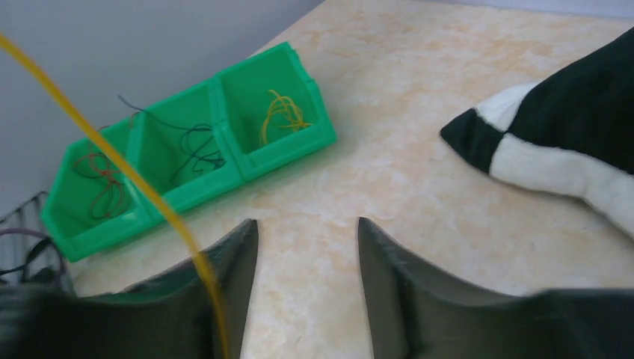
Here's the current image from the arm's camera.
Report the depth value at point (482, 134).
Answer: about 31cm
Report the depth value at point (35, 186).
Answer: about 56cm
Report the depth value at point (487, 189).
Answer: about 31cm
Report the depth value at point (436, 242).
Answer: about 30cm
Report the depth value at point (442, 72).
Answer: about 44cm
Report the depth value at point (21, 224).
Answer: about 53cm
